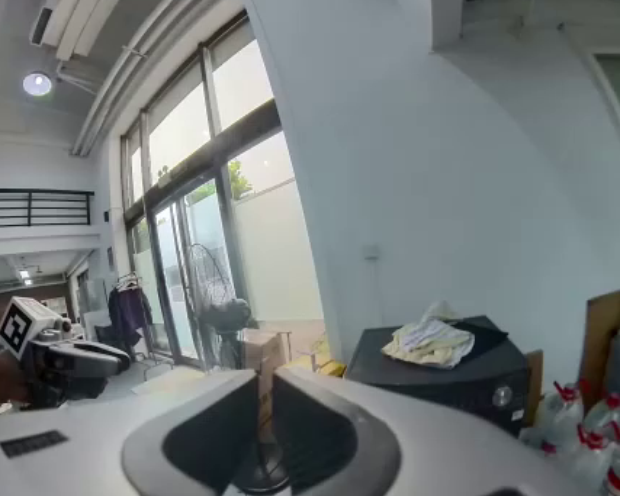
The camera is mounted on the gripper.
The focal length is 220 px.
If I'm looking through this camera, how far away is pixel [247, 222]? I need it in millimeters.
2168mm
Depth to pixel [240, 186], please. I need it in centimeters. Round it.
220cm
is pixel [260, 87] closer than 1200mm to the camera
no
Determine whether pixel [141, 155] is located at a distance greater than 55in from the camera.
yes
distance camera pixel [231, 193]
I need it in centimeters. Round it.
224cm
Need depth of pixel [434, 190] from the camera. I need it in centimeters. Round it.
121cm
